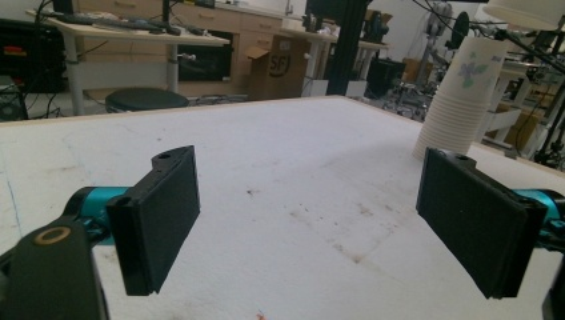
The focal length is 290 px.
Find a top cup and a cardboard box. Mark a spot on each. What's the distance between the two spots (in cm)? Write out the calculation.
Top cup: at (468, 84), depth ≈ 38.4 cm
Cardboard box: at (279, 63), depth ≈ 264.1 cm
Difference across the image ≈ 83.0 cm
Depth difference = 264.1 − 38.4 = 225.7 cm
Distance = √(difference across the image² + depth difference²) = √(83.0² + 225.7²) = 240.5 cm
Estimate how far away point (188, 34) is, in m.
1.64
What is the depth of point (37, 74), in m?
2.03
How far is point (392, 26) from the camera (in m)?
3.69
